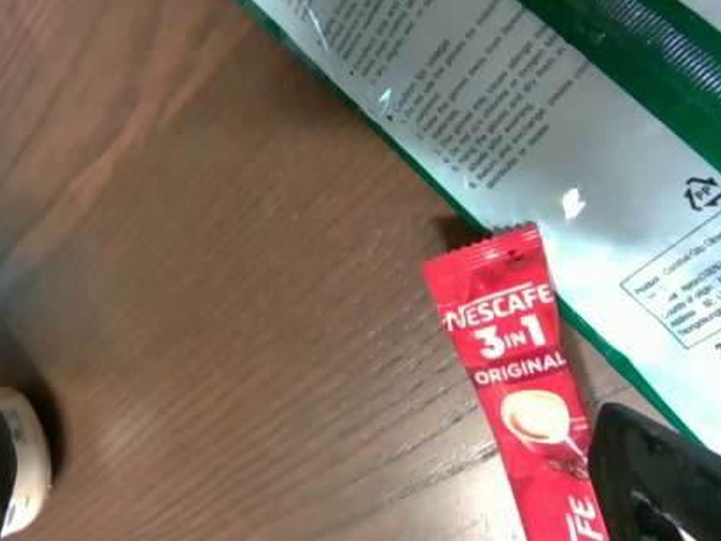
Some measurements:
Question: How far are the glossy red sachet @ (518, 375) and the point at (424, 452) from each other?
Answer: Roughly 4.9 cm.

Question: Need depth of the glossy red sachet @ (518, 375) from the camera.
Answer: Roughly 16.4 cm.

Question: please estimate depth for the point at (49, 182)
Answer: Roughly 23.9 cm.

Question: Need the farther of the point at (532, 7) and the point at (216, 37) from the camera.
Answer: The point at (216, 37).

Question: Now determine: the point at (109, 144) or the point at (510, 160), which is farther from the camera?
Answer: The point at (109, 144).

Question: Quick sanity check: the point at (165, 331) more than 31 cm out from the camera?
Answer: Nope.

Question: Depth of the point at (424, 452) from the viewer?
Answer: Roughly 19.4 cm.

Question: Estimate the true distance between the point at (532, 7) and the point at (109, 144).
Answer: Roughly 16.8 cm.

